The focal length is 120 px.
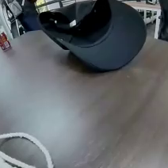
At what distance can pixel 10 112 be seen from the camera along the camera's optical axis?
0.573 ft

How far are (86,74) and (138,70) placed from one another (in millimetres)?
98

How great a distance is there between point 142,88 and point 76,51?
0.431 ft

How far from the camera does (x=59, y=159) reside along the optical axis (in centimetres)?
10.6

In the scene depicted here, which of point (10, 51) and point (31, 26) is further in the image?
point (31, 26)

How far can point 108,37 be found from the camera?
0.827 ft

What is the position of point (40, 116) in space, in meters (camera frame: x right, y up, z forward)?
(-0.062, -0.045, 0.159)

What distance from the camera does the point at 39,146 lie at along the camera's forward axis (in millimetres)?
118

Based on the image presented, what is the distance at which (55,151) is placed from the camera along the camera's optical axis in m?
0.12

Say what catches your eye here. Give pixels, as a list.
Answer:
- cord [21, 140]

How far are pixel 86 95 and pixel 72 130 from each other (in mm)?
64

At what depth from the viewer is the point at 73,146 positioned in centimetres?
11.8

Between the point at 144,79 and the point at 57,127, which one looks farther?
the point at 144,79

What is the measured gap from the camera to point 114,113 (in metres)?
0.15

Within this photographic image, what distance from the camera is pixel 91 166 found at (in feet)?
0.32

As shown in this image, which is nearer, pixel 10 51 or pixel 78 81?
pixel 78 81

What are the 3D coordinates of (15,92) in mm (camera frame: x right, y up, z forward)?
(-138, -11, 221)
